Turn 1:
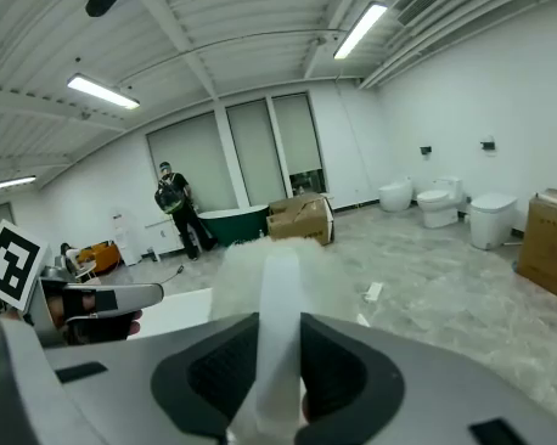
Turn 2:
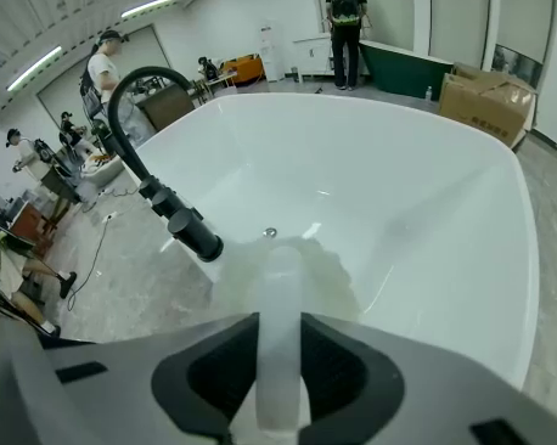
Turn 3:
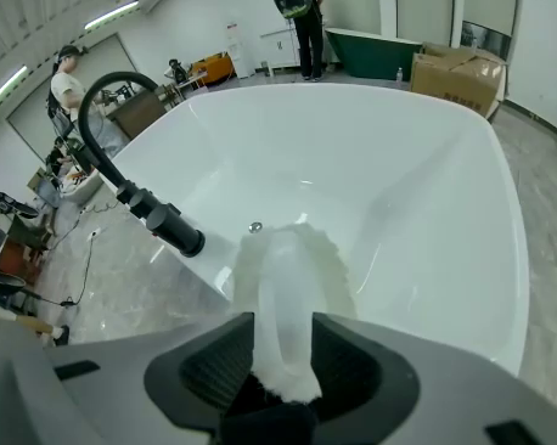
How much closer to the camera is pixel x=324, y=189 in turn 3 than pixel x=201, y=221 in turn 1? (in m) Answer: 2.33 meters
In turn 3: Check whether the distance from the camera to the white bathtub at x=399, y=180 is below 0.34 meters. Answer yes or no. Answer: No
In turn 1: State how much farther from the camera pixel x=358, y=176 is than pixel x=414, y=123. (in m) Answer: 1.08 meters
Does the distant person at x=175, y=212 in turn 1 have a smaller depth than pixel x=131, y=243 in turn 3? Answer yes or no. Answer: No
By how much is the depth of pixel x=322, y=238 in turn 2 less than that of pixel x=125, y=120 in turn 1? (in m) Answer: 2.00 meters
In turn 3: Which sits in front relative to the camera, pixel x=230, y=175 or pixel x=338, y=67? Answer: Pixel x=230, y=175
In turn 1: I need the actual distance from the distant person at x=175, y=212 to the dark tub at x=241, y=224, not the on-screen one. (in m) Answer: 1.13 meters
